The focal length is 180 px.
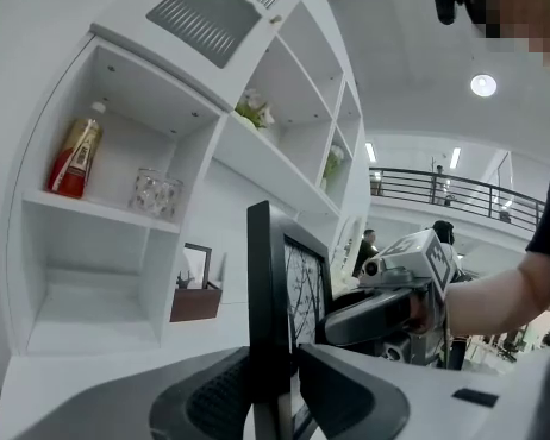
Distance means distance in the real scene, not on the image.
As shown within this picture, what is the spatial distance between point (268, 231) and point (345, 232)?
1.676 metres

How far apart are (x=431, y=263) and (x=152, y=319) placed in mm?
492

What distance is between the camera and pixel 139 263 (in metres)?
0.440

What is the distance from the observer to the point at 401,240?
0.722 feet

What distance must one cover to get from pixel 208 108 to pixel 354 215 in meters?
1.717

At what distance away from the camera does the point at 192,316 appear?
42.6 centimetres

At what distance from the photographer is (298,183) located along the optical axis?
629 millimetres

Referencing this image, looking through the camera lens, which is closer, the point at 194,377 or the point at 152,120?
the point at 194,377

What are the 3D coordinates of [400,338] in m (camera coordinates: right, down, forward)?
(0.139, 0.122, 0.144)

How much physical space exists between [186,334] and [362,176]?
204.9 centimetres

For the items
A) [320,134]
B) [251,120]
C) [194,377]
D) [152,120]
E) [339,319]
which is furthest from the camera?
[320,134]

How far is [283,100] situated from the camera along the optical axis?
66.7cm

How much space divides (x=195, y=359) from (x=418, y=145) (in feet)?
18.282

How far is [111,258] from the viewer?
37.8cm

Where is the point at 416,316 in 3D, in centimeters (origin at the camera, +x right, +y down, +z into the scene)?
(15.1, 9.6, 14.3)

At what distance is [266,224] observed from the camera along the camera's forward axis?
10.4 cm

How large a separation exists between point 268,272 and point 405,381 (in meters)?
0.080

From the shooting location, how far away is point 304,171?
0.695 meters

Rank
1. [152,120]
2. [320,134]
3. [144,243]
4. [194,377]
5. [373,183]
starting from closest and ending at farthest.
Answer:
[194,377], [152,120], [144,243], [320,134], [373,183]

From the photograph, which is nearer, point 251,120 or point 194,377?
point 194,377

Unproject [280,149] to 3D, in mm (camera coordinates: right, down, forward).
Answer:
(24, -321, 807)

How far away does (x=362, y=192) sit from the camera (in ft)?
6.369

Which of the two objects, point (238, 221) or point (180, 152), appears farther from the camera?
point (238, 221)
